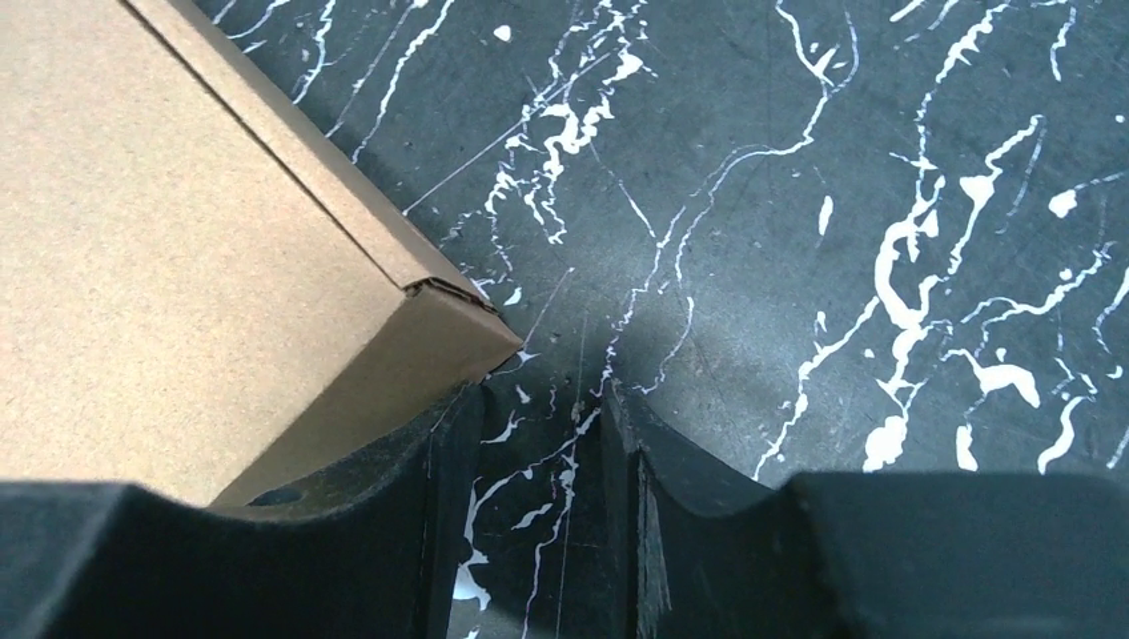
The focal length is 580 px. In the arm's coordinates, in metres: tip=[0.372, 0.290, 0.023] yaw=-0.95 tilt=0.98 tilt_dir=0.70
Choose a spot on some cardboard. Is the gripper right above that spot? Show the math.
Cardboard: at (241, 320)
Spot straight below the gripper: (539, 393)
Gap right in the picture ~ -0.045 m
Gap up in the picture ~ 0.013 m
Picture right, in the arm's axes = (cos(yaw), sin(yaw)) = (cos(-0.95), sin(-0.95)) = (0.582, -0.813)
Picture up, in the arm's axes = (-sin(yaw), cos(yaw)) = (0.813, 0.582)
Move = gap right * picture right + gap up * picture up = -0.045 * (0.582, -0.813) + 0.013 * (0.813, 0.582) = (-0.016, 0.044) m
Target = tip + move = (0.372, 0.290) + (-0.016, 0.044) = (0.356, 0.334) m
Distance to move = sqrt((-0.016)**2 + 0.044**2) = 0.047 m
Lined up (within 0.02 m)? 0.047 >= 0.02, so no
